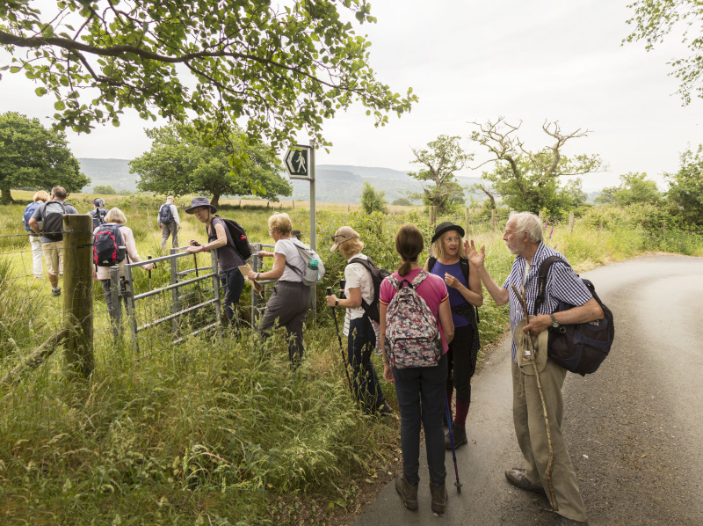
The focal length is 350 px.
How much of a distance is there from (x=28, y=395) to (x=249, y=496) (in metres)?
1.60

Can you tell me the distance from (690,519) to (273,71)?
17.3 ft

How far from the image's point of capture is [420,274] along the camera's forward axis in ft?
8.04

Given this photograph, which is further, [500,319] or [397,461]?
[500,319]

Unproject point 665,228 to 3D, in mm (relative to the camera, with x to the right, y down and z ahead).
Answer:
(17003, -1879, 19016)

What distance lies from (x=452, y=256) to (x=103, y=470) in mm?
2810

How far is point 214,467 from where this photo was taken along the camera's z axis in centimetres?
244

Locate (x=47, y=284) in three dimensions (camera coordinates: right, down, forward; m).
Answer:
(-6.87, 0.49, 7.95)

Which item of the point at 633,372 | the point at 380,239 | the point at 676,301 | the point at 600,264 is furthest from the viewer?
the point at 600,264

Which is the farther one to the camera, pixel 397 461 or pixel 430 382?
pixel 397 461

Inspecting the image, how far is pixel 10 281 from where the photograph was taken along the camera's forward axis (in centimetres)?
420

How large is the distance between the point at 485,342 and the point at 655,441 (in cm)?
254

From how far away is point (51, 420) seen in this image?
220 centimetres

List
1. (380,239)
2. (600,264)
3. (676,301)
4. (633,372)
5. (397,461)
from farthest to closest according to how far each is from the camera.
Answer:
(600,264) → (676,301) → (380,239) → (633,372) → (397,461)

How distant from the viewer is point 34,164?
54.0 meters

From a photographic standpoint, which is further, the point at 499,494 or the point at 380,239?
the point at 380,239

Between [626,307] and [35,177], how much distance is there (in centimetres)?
6788

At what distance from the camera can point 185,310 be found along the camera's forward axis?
164 inches

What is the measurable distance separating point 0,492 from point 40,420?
0.48 metres

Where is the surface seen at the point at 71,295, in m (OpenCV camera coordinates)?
(-2.13, 0.25, 2.67)

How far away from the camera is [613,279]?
10211mm

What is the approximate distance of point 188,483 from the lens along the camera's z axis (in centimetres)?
232

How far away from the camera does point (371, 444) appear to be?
3105 millimetres
